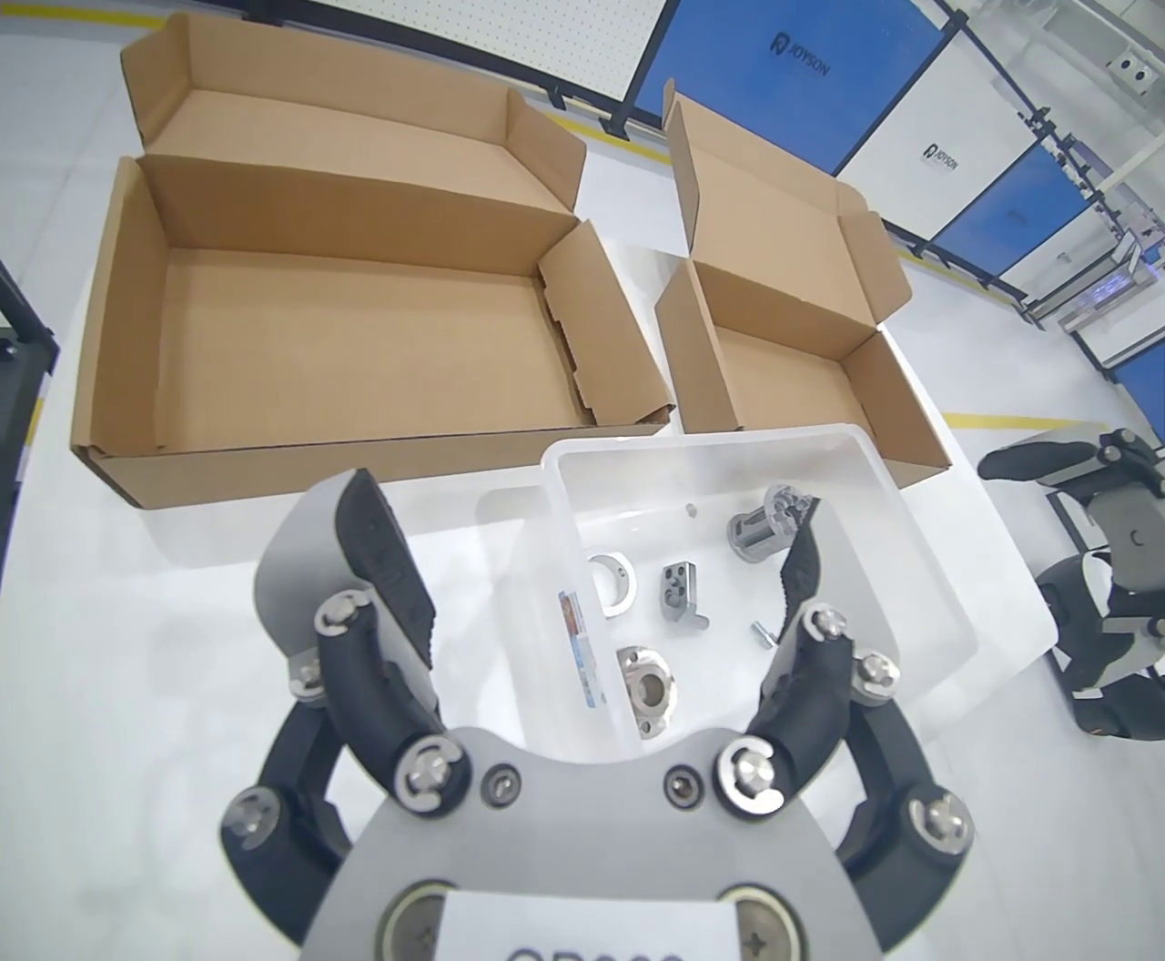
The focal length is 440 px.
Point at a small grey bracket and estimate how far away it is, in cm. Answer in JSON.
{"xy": [677, 585], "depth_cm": 32.0}
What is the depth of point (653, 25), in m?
1.643
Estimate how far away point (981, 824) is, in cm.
105.4
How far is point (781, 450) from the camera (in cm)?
33.9
